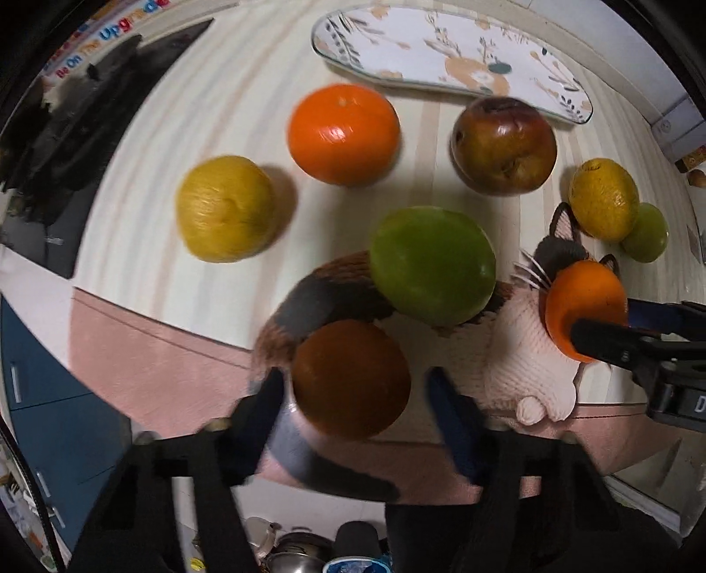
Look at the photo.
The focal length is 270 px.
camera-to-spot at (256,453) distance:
7.6 cm.
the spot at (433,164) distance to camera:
15.7 cm.
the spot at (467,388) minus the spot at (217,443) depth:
8.3 cm.
